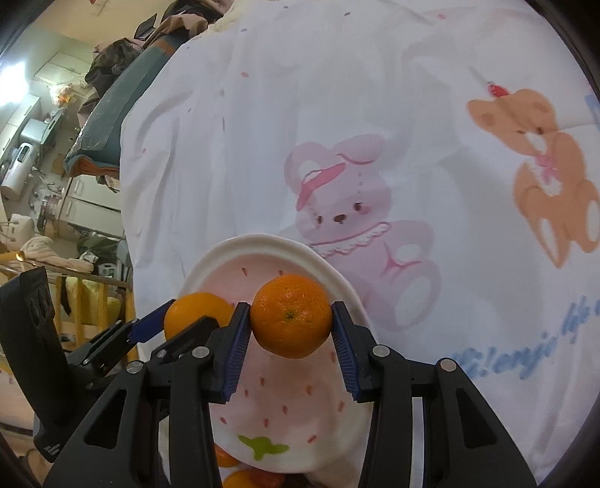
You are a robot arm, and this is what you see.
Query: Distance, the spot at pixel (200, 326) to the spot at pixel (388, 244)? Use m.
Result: Estimated: 0.135 m.
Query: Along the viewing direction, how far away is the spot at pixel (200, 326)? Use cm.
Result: The spot at pixel (200, 326) sits about 14.5 cm away.
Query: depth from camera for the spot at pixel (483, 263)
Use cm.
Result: The spot at pixel (483, 263) sits about 9.4 cm away.
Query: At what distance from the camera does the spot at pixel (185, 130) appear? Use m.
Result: Approximately 0.318 m.
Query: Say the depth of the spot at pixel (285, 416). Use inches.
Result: It's roughly 6.1 in from the lens.
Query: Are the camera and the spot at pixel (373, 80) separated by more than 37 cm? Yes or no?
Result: no
